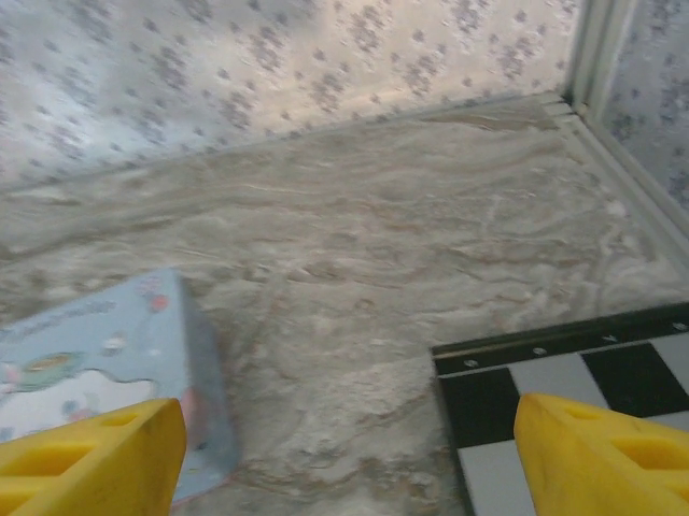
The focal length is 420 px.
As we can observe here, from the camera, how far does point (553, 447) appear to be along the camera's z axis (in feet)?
0.256

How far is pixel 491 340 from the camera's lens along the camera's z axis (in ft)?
0.816

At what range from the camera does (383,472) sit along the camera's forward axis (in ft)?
0.812

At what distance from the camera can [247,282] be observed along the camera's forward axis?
370 millimetres

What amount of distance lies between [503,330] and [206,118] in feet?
1.438

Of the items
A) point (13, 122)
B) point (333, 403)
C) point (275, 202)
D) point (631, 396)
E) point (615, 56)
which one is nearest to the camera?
point (631, 396)

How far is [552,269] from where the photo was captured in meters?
0.327

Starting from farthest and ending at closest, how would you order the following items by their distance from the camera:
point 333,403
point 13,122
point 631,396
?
1. point 13,122
2. point 333,403
3. point 631,396

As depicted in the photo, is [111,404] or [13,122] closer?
[111,404]

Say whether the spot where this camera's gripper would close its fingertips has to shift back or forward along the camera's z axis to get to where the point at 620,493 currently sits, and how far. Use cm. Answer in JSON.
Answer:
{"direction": "back", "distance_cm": 3.3}

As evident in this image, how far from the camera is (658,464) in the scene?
0.071 metres

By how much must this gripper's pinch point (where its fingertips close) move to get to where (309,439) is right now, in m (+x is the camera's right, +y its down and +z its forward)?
(-0.024, 0.080, 0.175)

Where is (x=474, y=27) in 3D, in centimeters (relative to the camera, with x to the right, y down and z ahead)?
(14.7, -26.5, 47.7)

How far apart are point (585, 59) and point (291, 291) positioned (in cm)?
44.6

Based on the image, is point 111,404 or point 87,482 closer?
point 87,482

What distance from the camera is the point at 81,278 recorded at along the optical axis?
41.0 centimetres

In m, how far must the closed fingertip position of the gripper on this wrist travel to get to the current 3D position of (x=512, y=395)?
0.163

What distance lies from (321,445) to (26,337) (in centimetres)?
20.0

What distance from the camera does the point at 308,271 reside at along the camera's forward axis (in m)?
0.367

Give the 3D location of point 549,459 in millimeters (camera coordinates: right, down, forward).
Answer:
(39, 39, 80)

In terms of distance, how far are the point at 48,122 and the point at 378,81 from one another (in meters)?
0.416

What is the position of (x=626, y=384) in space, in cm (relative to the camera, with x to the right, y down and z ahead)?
(14.7, 6.6, 21.9)

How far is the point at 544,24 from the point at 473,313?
378 mm

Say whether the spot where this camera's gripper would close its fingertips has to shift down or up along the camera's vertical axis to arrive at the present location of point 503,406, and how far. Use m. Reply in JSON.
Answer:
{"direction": "down", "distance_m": 0.044}

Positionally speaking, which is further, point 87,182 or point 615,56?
point 87,182

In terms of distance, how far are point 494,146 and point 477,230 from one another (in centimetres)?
13.2

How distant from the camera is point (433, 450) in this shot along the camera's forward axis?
0.251 m
